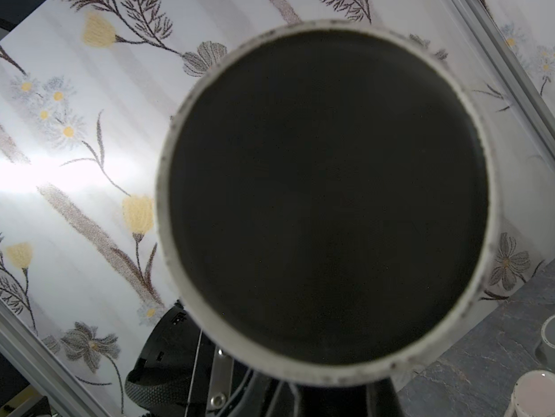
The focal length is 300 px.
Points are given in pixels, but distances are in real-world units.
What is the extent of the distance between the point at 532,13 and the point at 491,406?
58.0 cm

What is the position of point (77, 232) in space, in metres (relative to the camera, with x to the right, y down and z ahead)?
(-0.364, 0.040, 0.658)

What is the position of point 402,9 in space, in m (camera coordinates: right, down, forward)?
(0.238, -0.356, 0.525)

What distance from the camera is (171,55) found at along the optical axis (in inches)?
23.38

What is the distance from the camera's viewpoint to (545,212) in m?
0.534

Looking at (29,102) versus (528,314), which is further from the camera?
(29,102)

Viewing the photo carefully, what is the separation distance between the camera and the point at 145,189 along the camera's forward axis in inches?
24.98

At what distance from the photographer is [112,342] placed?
0.683 m

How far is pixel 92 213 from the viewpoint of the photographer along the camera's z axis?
2.133 feet

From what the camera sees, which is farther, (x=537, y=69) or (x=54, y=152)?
(x=54, y=152)

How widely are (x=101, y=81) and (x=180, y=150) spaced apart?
0.649m

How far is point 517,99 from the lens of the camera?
503 millimetres

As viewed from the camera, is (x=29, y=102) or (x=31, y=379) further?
(x=31, y=379)

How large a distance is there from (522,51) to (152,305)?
0.834 meters

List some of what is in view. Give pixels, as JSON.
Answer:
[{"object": "pale ring", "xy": [329, 198]}]

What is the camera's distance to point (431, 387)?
525 mm

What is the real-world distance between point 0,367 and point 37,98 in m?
0.487

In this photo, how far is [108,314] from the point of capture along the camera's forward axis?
67.5 centimetres
